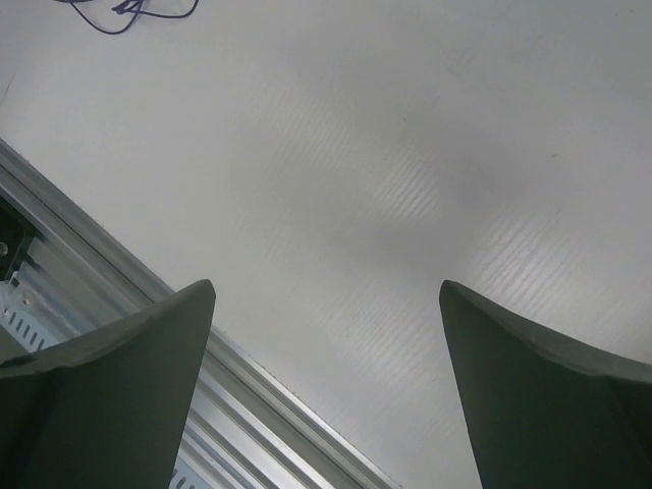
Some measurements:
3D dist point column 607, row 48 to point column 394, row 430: 30 cm
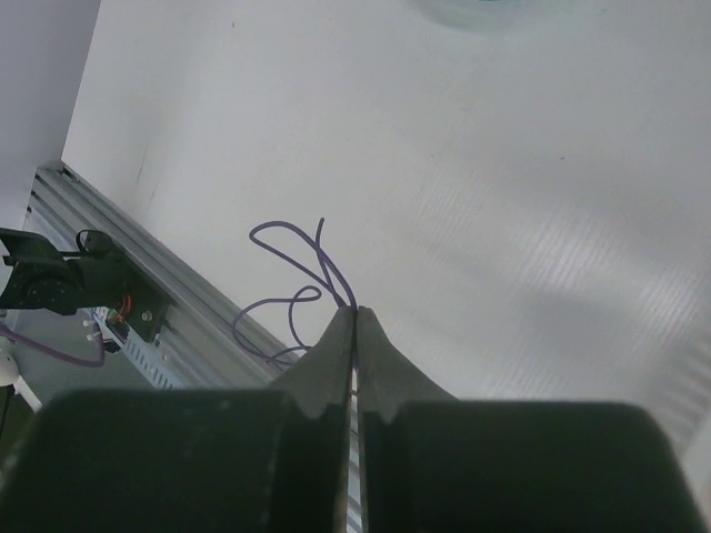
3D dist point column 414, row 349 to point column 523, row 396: 9 cm
